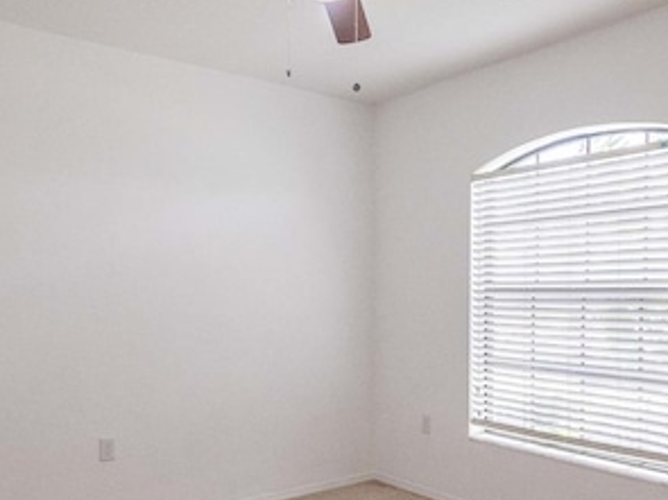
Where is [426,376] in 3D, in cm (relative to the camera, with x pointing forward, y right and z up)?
(438, 62, -84)

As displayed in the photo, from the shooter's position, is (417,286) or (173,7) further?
(417,286)

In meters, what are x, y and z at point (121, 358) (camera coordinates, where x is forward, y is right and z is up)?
(3.88, -1.16, -0.62)

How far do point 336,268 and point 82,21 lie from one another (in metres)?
2.06

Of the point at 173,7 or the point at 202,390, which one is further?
the point at 202,390

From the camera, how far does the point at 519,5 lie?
315cm

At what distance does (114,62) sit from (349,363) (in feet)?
7.65

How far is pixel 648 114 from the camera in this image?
3148mm

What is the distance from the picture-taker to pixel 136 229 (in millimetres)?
3995

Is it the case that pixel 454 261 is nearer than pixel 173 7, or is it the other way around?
pixel 173 7

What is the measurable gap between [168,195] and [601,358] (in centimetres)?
258

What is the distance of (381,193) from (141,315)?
1.85 metres

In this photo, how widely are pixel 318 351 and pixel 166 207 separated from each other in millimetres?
1352

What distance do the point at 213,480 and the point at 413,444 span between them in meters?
1.31

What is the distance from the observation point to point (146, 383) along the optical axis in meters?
3.94

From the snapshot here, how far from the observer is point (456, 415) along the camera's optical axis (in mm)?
4128

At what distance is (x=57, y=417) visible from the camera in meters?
3.66

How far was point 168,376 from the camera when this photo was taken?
4.02 m

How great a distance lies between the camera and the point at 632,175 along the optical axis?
324cm

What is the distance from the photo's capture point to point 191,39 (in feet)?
12.4

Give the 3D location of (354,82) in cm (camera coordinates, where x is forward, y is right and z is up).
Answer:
(444, 15, 103)
